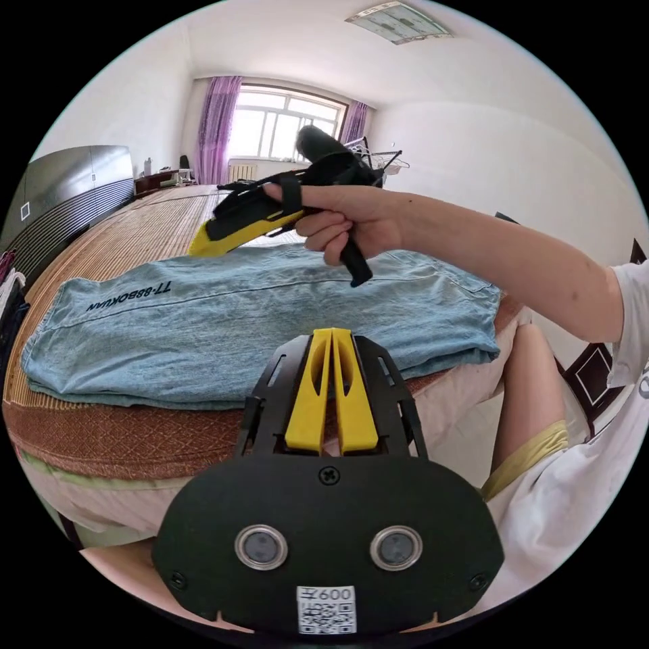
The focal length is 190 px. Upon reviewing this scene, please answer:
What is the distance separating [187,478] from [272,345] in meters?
0.218

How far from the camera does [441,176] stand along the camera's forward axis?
2.809 m

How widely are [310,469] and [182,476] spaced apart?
0.225 m

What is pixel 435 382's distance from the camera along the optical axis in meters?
0.324

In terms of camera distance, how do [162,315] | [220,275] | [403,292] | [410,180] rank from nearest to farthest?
1. [162,315]
2. [220,275]
3. [403,292]
4. [410,180]

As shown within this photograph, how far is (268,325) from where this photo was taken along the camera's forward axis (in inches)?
12.34

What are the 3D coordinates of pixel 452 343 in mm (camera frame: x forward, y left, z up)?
(391, -284, -25)

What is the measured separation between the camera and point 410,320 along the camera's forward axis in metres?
0.424

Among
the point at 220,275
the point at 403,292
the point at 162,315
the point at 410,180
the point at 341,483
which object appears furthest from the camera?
the point at 410,180

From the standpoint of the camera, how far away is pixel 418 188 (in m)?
3.310

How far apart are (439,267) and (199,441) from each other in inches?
36.26

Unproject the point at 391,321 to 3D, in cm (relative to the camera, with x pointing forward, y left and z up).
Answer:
(40.4, -13.4, 2.3)

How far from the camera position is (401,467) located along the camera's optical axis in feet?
0.162

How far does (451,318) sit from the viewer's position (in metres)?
0.476

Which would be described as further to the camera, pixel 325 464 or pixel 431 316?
pixel 431 316

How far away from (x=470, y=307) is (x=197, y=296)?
2.472 feet

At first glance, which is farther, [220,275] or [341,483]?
[220,275]

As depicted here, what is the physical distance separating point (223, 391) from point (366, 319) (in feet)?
0.943

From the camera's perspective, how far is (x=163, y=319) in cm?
25.9

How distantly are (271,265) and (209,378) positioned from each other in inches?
12.57

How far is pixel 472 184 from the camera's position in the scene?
238.4 centimetres

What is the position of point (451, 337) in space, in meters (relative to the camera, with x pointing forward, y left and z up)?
(0.413, -0.296, -0.011)

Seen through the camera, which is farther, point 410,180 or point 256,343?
point 410,180
